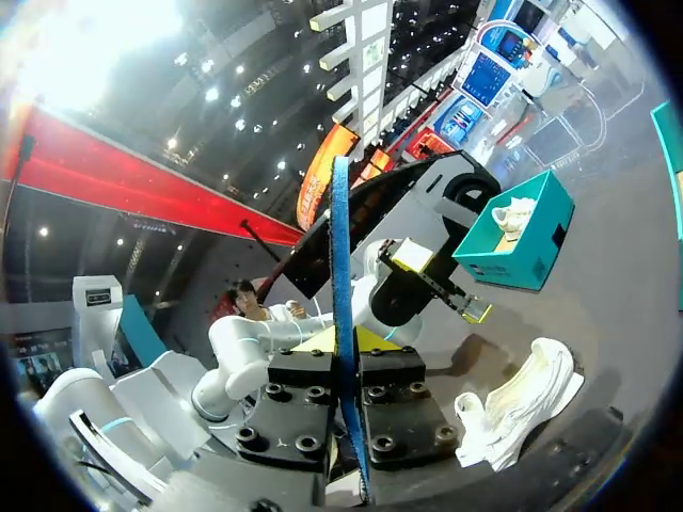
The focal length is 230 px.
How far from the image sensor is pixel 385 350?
0.088m

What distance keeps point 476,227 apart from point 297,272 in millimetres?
2459

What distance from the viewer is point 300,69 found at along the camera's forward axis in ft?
15.328

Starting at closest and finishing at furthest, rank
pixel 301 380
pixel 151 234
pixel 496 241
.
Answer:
pixel 301 380 < pixel 496 241 < pixel 151 234

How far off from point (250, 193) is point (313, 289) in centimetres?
489.3

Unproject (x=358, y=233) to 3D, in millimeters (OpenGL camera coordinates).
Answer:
(150, 154, -2850)

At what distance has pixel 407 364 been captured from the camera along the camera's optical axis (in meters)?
0.076

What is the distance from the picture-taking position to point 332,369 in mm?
79

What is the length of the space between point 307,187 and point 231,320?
6.748 m

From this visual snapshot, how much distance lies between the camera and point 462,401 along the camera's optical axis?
0.723ft

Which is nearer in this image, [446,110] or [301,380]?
[301,380]

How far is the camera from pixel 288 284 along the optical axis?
286.9 cm

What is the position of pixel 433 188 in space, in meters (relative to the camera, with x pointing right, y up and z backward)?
(1.124, 0.732, -2.691)

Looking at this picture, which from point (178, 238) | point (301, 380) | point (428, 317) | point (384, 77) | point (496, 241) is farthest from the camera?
point (384, 77)

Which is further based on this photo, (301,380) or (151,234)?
(151,234)

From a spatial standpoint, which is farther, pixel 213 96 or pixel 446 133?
pixel 446 133

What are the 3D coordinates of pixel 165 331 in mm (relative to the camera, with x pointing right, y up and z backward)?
(-6426, -3071, -5736)

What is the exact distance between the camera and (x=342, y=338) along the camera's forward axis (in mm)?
88

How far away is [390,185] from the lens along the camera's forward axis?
9.064ft

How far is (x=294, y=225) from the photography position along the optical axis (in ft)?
24.971

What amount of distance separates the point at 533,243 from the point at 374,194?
2493mm

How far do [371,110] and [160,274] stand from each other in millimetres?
8793

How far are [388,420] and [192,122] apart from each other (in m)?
6.056
